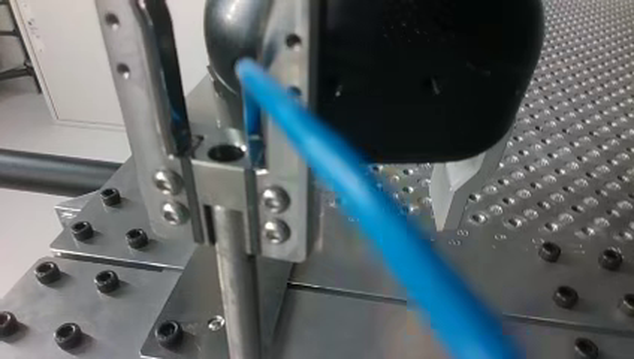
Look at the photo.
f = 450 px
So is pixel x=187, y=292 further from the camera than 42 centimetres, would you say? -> No.
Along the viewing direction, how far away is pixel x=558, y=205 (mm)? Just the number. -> 275
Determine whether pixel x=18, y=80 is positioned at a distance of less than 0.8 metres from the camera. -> No.
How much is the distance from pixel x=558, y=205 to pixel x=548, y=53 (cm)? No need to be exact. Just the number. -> 29
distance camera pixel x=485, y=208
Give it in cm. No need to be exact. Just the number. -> 27
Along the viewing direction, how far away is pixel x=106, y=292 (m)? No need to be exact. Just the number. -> 0.21
